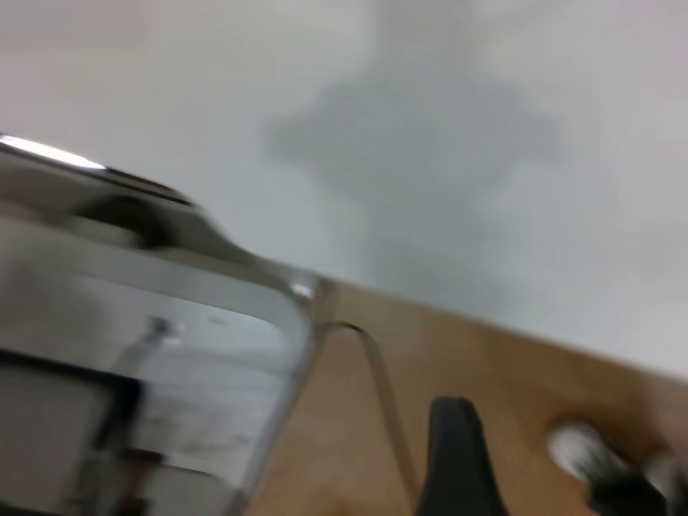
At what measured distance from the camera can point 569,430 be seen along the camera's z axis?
1154 millimetres

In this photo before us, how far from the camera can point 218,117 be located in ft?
1.18

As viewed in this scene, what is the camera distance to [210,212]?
38.1cm

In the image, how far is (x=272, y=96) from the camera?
35.6 cm

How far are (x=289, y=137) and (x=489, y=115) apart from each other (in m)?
0.11

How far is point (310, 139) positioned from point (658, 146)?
0.20 m

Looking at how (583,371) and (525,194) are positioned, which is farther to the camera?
(583,371)

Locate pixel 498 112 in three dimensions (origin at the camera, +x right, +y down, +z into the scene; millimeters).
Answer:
(88, -83, 362)

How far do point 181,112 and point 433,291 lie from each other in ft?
0.60

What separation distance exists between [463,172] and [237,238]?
0.451ft

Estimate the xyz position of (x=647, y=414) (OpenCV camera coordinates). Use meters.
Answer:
(0.538, 0.263, 1.147)

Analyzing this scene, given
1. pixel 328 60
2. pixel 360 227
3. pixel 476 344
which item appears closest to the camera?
pixel 328 60

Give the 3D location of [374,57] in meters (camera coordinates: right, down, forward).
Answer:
(0.019, -0.110, 0.349)

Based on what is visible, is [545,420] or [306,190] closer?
[306,190]

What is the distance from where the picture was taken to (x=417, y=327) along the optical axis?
105.4cm

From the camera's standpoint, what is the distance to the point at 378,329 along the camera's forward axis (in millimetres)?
1057

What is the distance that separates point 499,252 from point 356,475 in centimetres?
89.3

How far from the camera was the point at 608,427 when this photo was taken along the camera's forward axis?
1.16 metres

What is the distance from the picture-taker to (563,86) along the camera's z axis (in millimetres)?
357

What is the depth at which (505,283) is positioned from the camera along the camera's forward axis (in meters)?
0.41

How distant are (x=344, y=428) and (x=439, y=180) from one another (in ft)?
2.79

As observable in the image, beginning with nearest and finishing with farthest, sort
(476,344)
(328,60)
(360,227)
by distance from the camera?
(328,60) < (360,227) < (476,344)

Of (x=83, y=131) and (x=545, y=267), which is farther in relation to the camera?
(x=545, y=267)
